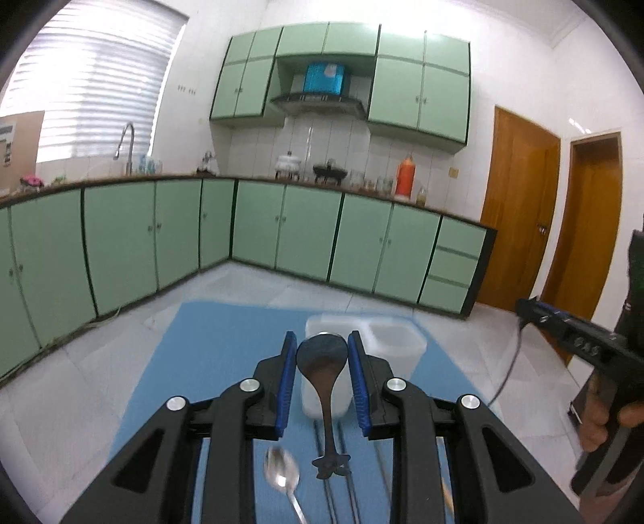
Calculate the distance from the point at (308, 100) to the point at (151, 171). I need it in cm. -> The distance is about 137 cm.
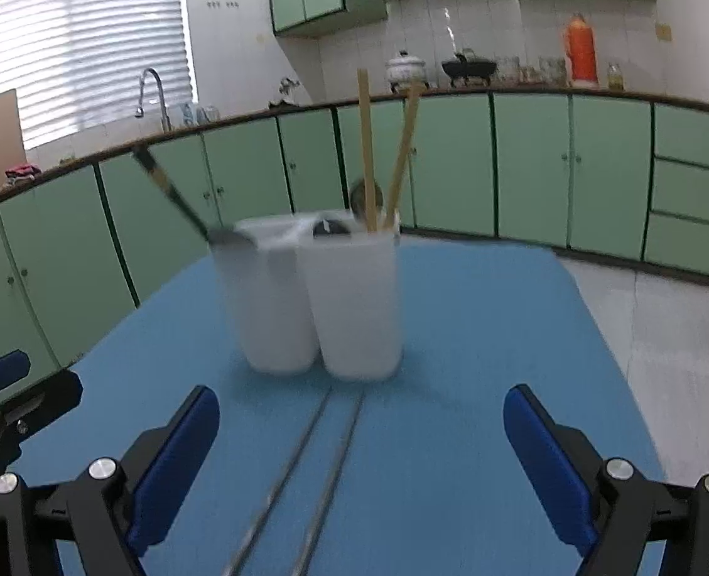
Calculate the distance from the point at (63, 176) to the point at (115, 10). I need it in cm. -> The distance is about 114 cm.
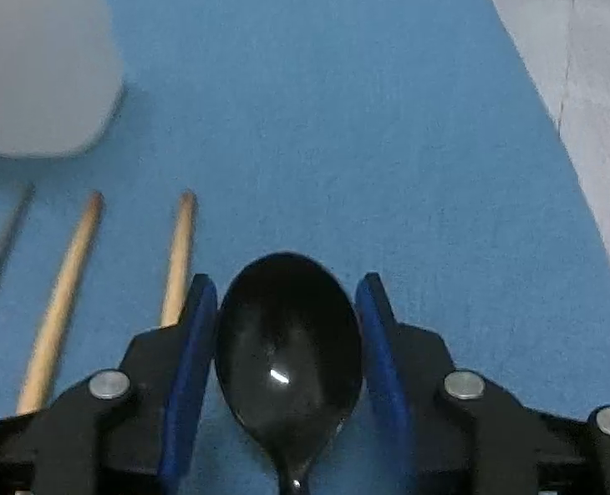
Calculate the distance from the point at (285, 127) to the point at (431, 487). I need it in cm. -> The distance is about 16 cm.
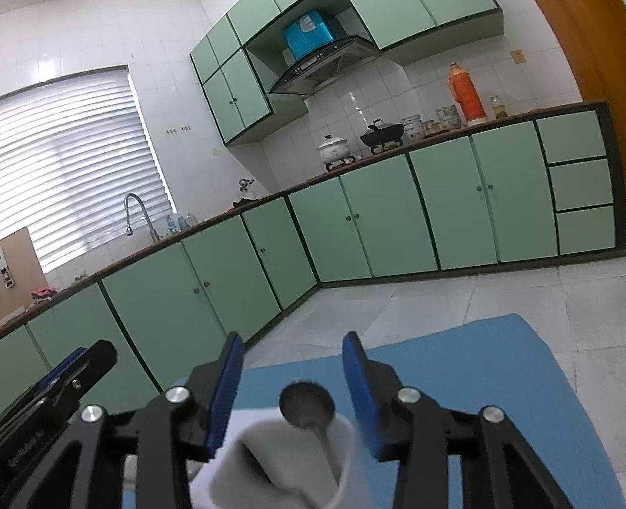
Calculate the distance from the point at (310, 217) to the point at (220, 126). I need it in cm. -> The distance is about 119 cm.
